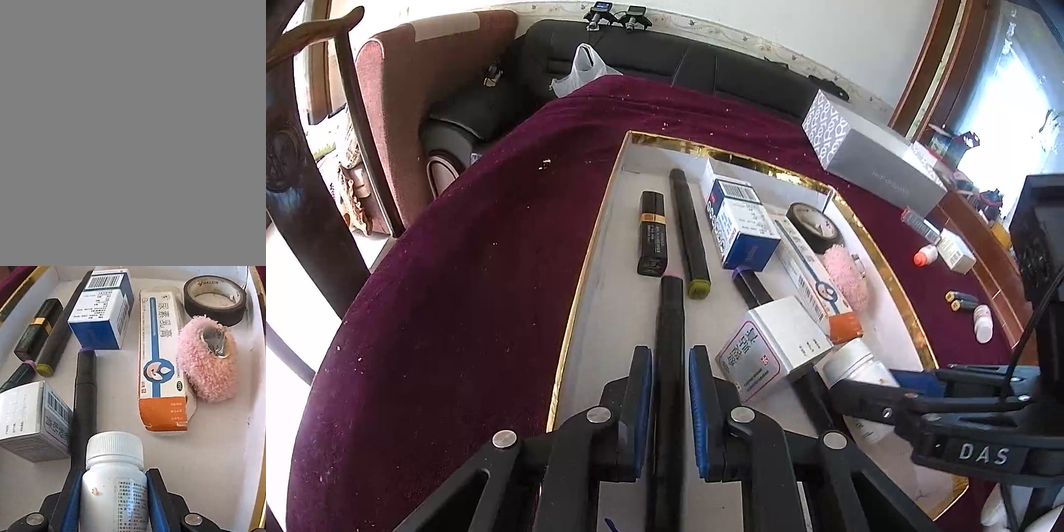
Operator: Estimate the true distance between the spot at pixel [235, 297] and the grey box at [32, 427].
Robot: 7.7 inches
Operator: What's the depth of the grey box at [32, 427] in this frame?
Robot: 4.4 inches
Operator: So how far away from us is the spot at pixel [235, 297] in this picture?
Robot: 7.2 inches
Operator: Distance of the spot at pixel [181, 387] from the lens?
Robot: 5.5 inches
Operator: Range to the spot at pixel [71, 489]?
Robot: 3.7 inches
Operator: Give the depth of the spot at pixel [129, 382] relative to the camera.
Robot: 6.6 inches
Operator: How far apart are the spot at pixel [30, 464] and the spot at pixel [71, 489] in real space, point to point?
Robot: 2.8 inches
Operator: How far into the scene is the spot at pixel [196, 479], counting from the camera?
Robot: 5.0 inches
